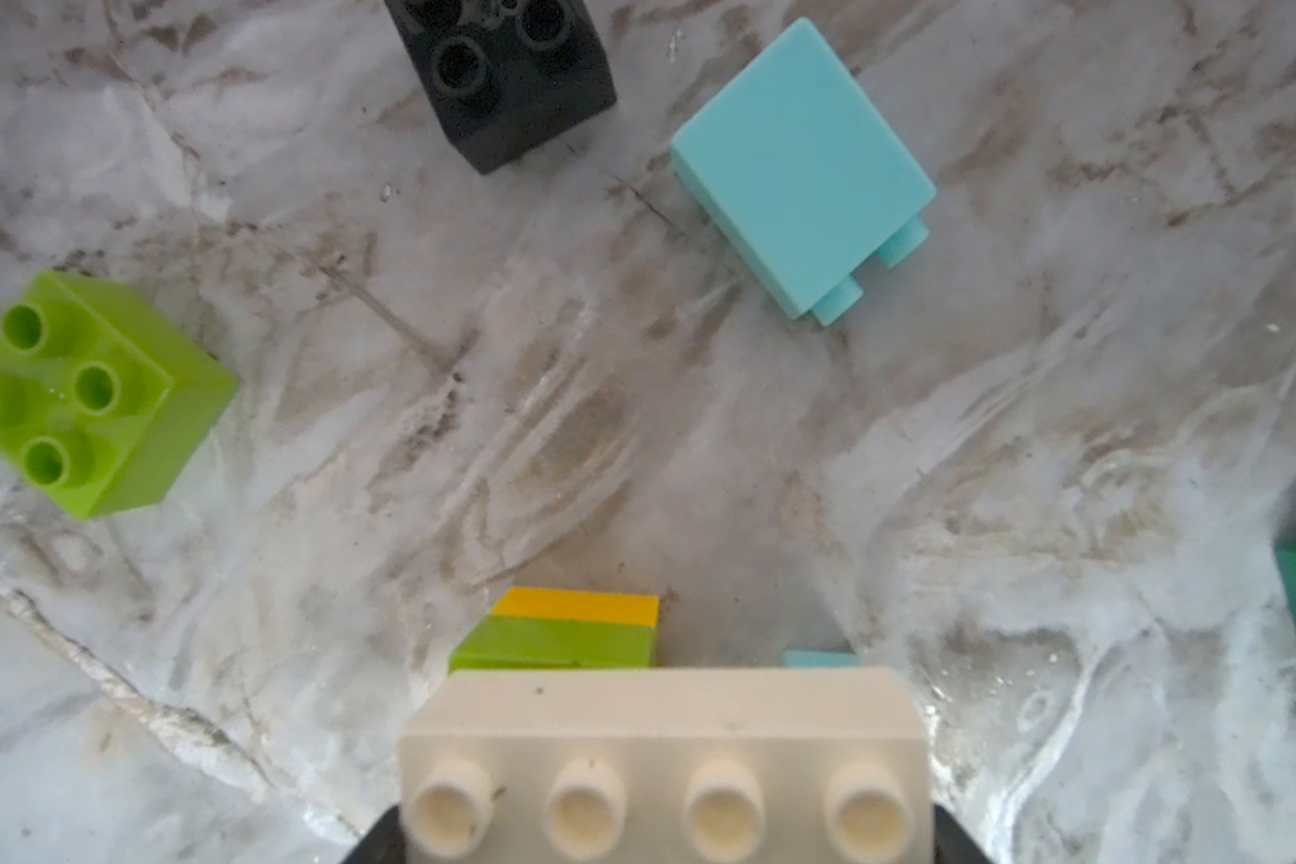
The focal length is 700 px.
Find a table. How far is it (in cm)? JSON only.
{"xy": [1090, 364], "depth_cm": 14.1}
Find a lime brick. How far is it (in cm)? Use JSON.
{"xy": [99, 396], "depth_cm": 12.7}
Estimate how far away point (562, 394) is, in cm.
14.6
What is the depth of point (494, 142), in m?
0.13
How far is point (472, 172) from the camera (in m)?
0.14
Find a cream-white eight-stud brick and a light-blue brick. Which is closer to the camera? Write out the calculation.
Cream-white eight-stud brick: at (663, 742), depth ≈ 8.2 cm
Light-blue brick: at (804, 168), depth ≈ 12.6 cm
Depths: 8.2 < 12.6
Closer to the camera: cream-white eight-stud brick
